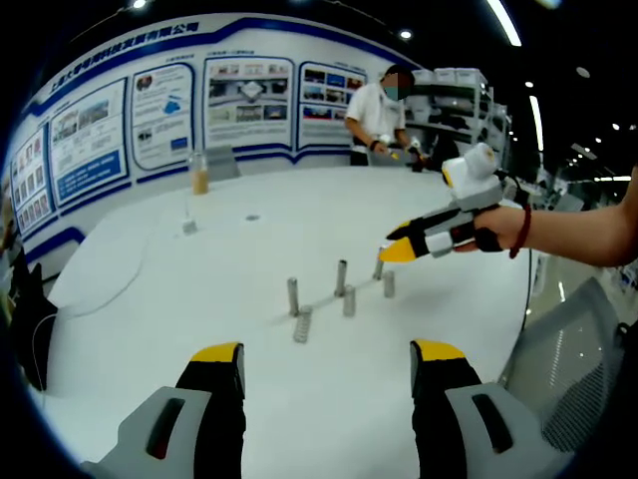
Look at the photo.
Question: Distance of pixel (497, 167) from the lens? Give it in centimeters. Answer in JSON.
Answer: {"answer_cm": 17.0}

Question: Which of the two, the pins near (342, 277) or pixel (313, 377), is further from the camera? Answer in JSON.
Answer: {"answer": "pins near (342, 277)"}

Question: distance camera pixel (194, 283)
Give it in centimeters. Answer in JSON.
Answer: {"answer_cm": 30.4}

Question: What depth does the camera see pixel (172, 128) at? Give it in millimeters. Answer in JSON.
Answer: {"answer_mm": 1404}

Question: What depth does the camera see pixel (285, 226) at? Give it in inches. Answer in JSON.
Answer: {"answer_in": 19.9}

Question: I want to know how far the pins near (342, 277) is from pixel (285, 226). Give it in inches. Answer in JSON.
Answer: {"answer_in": 10.4}

